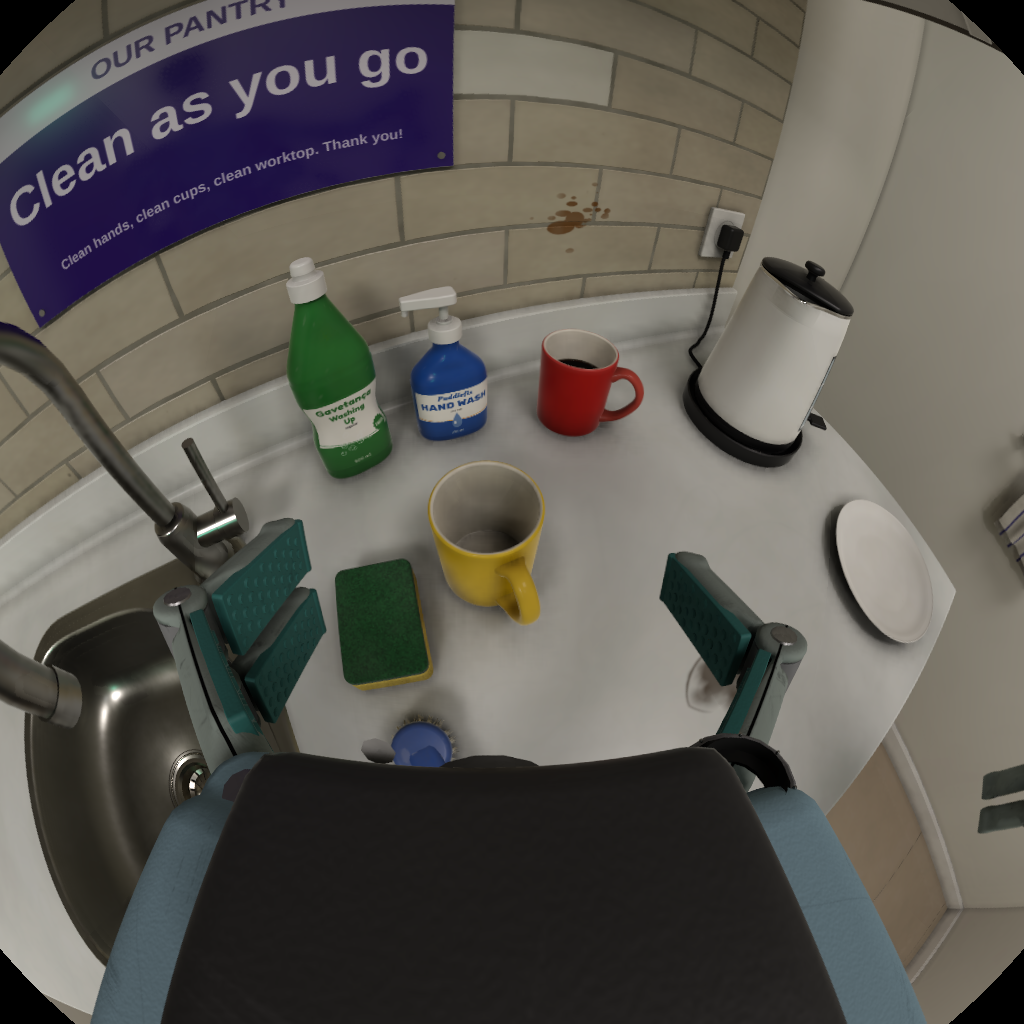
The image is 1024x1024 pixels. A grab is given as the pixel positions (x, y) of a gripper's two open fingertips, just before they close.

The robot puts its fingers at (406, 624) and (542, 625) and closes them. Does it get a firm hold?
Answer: No

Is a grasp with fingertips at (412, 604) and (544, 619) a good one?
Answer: No

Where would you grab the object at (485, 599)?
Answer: [[423, 542], [548, 550]]

